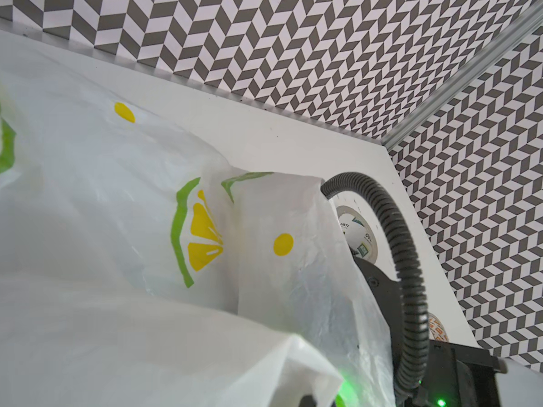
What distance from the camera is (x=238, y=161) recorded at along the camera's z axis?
50.6 cm

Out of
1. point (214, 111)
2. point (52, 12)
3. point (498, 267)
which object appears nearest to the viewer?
point (52, 12)

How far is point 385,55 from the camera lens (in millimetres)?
624

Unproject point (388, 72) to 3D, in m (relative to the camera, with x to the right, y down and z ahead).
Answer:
(0.258, -0.266, 0.667)

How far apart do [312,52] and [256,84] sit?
0.113 metres

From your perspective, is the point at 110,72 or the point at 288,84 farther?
the point at 288,84

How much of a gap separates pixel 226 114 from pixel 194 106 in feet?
0.193

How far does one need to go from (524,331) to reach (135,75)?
0.873m

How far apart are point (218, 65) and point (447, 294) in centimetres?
68.7

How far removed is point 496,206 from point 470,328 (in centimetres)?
28.8

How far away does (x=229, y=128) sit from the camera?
53.2cm

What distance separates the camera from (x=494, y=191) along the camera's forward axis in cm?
66.5

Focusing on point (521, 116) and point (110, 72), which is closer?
point (110, 72)

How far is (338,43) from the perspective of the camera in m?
0.567

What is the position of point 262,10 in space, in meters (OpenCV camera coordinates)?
(-0.009, -0.264, 0.475)

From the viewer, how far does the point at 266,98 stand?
621 millimetres

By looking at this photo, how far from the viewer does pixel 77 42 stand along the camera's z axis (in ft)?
1.384

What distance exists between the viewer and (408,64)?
663mm

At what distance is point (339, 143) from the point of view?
74.7cm

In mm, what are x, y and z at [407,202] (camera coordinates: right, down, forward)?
(379, -2, 813)

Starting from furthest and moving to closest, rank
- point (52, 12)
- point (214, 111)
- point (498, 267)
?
point (498, 267)
point (214, 111)
point (52, 12)

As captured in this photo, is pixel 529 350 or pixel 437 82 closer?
pixel 529 350

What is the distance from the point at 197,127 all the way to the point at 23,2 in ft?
0.701
